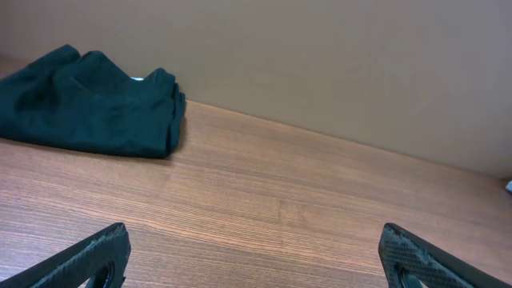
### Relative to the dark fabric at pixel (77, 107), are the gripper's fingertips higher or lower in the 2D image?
lower

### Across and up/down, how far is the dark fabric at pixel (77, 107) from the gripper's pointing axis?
29.2 centimetres left, 5.8 centimetres down

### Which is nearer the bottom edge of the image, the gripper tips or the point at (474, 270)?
the point at (474, 270)

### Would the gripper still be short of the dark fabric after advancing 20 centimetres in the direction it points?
yep

